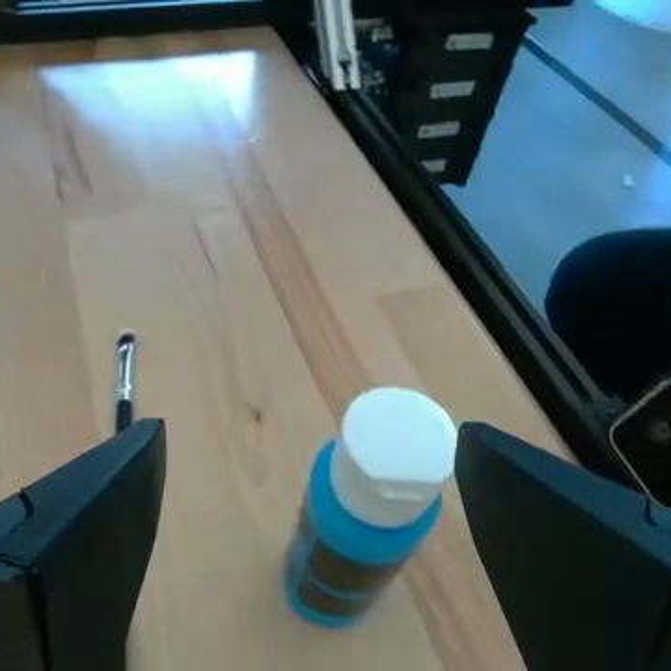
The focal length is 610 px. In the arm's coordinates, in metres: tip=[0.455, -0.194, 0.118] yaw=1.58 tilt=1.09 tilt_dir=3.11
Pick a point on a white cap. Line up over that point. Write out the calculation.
White cap: pixel (369, 507)
Spot straight below the gripper: (256, 643)
Gap right in the image ≈ 0.019 m
Gap up in the image ≈ 0.005 m
Image right, in the arm's axes = (cos(yaw), sin(yaw)) = (cos(1.58), sin(1.58)) = (-0.009, 1.000)
Image up, in the arm's axes = (-sin(yaw), cos(yaw)) = (-1.000, -0.009)
Move = gap right × image right + gap up × image up = 0.019 × (-0.009, 1.000) + 0.005 × (-1.000, -0.009) = (-0.005, 0.019) m
Goal = tip + move = (0.455, -0.194) + (-0.005, 0.019) = (0.450, -0.175) m
Length of the move = √((-0.005)² + 0.019²) = 0.01965 m
Lined up before moving (within 0.02 m)? 0.01965 < 0.02, so yes
